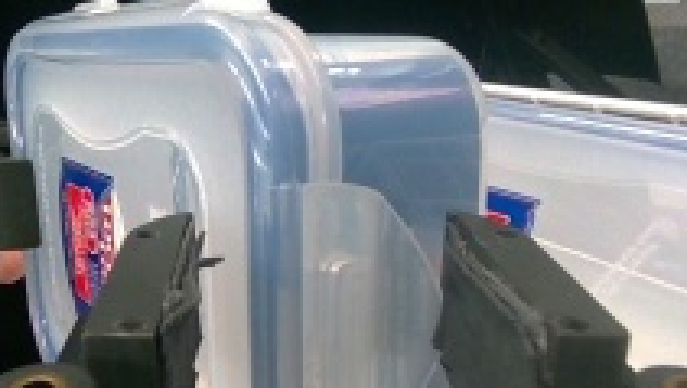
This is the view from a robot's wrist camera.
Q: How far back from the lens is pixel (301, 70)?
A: 10.1 cm
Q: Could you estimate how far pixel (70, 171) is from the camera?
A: 18.5 cm
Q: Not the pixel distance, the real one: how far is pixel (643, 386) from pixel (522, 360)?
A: 1.2 cm
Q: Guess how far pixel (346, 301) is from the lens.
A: 11.1 cm
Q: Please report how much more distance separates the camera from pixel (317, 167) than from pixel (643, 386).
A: 2.6 cm
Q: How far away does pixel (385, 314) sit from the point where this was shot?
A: 12.0 cm
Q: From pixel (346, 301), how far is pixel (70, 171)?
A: 10.7 cm
